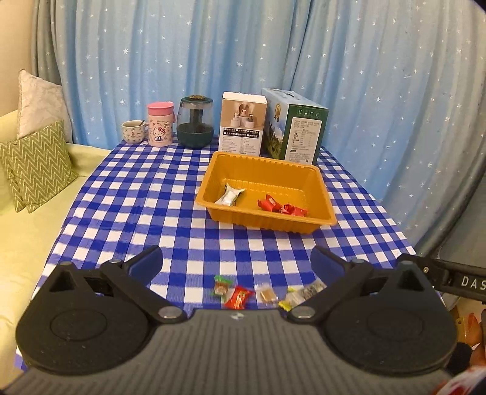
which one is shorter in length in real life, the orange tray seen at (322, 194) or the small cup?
The small cup.
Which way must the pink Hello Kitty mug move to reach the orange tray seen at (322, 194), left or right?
Right.
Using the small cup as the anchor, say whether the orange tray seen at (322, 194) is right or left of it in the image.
Right.
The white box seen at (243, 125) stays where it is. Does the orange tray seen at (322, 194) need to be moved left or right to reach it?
Left.
